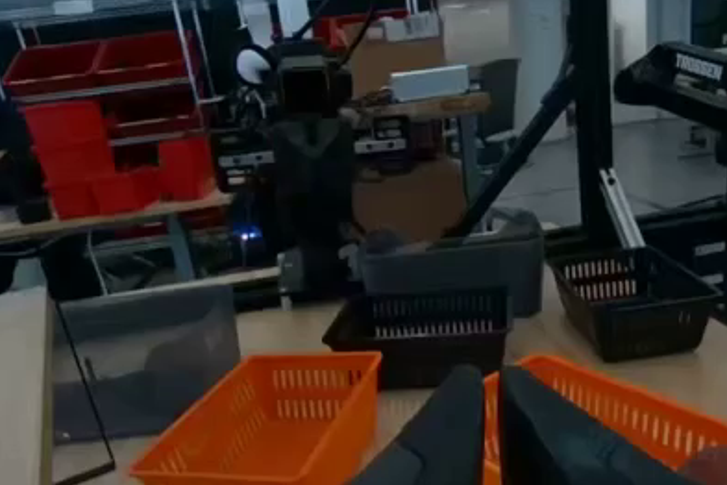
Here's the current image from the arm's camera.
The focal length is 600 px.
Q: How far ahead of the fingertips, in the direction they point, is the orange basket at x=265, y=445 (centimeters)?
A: 29.4 centimeters.
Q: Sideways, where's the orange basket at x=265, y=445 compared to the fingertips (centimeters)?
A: Left 14.8 centimeters.
